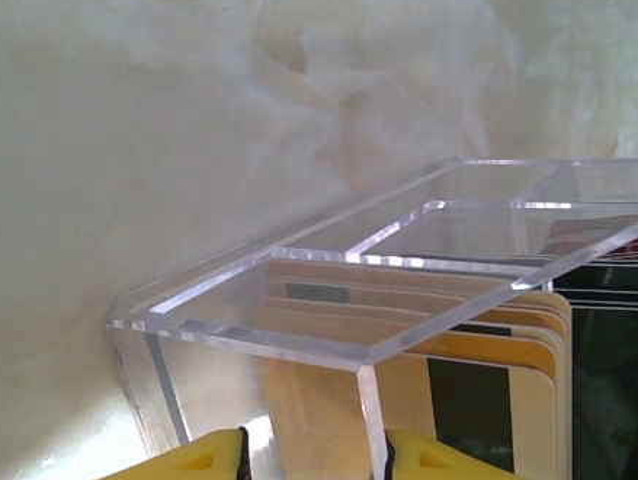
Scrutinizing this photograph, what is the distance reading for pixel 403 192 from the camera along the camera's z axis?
5.45 inches

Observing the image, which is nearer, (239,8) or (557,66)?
(239,8)

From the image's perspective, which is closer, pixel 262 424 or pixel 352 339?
pixel 352 339

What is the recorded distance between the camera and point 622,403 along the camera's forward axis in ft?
0.315

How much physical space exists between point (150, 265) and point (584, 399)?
0.079 metres

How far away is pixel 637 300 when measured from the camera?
93 mm

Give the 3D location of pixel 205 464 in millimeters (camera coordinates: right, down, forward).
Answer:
(-16, 32, 79)

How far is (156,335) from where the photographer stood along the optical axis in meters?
0.101

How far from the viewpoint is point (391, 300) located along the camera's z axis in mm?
93

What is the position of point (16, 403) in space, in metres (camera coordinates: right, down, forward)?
(-0.049, 0.026, 0.090)

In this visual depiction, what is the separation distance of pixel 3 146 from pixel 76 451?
53mm

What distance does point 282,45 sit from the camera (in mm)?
112

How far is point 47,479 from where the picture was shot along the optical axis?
0.311ft

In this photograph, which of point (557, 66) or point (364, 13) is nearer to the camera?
point (364, 13)

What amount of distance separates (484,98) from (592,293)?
7.9cm

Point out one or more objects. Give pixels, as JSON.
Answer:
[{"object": "clear box", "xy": [288, 314]}]

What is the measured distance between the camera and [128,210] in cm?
9.7

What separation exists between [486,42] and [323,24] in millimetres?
58
